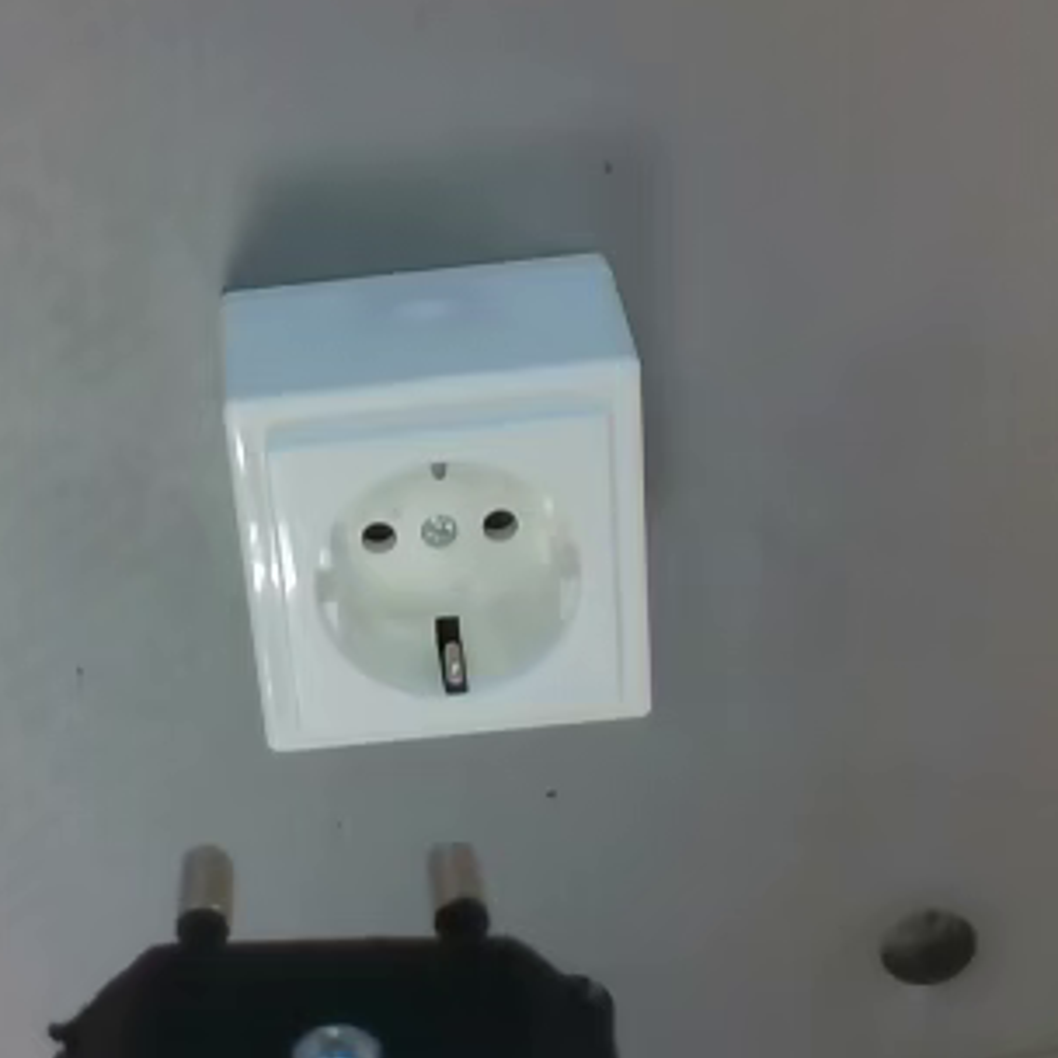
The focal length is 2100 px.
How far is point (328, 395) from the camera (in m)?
0.306
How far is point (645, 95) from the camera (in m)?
0.332
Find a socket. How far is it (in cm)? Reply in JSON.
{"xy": [433, 426], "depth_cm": 30.5}
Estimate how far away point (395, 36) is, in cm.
32.7
